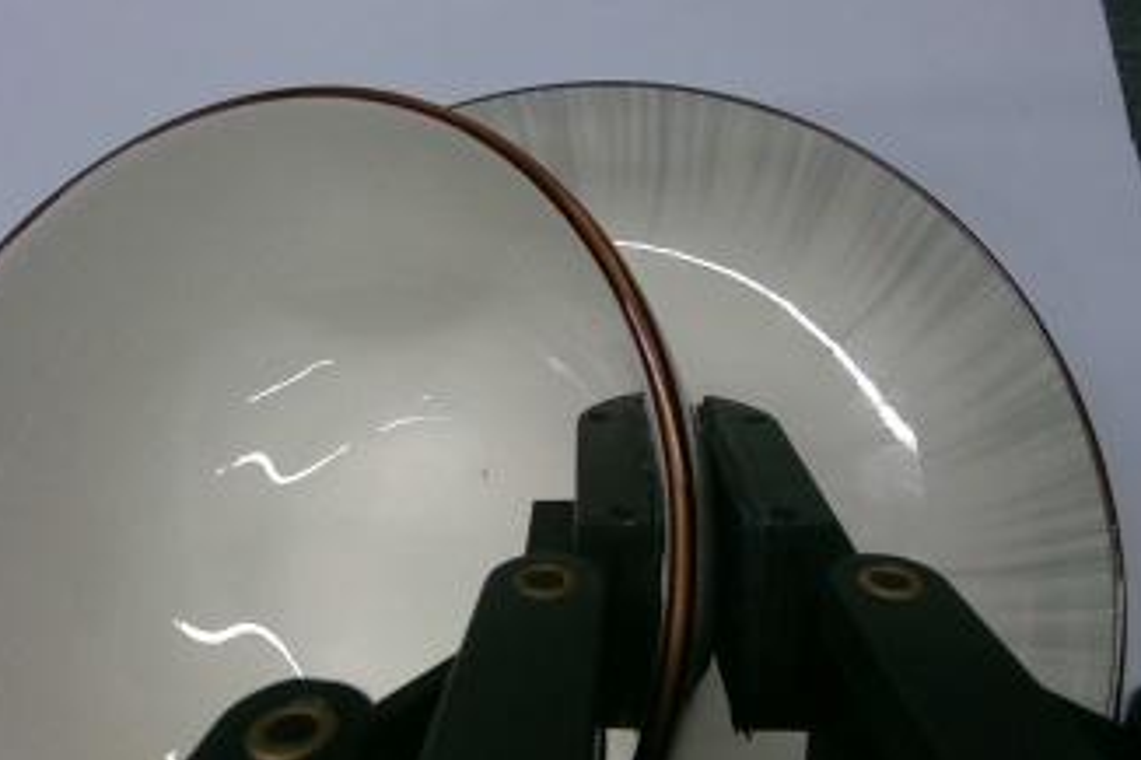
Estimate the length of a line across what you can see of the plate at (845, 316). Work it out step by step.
Real span ≈ 13.1 cm
Opposite edges: (580, 84), (1122, 580)
Apparent span = √((1122 - 580)² + (580 - 84)²) = 735 px
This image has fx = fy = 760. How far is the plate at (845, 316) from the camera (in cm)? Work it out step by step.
Distance from the camera = focal length × real span / apparent span = 760 × 13.1 / 735 = 13.5 cm
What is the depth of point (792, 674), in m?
0.075
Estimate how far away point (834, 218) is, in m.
0.148
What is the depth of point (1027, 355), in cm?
12.5
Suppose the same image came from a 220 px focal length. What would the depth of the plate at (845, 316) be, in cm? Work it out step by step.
Distance from the camera = focal length × real span / apparent span = 220 × 13.1 / 735 = 3.9 cm
